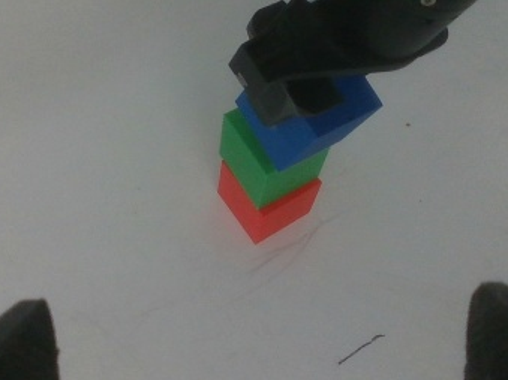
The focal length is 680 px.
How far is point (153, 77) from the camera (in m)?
0.565
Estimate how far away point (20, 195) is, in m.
0.503
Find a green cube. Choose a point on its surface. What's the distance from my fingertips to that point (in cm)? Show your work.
Where the fingertips would meet: pixel (274, 338), depth ≈ 11.9 cm
Green cube: pixel (267, 181), depth ≈ 41.1 cm
Ahead = object depth − fingertip depth = 41.1 − 11.9 = 29.2 cm
Right of the fingertips ≈ 0.5 cm
Down from the fingertips ≈ -2.5 cm
Straight-line distance = √(ahead² + right² + down²) = √(29.2² + 0.5² + (-2.5)²) = 29.3 cm
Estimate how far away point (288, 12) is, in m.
0.314
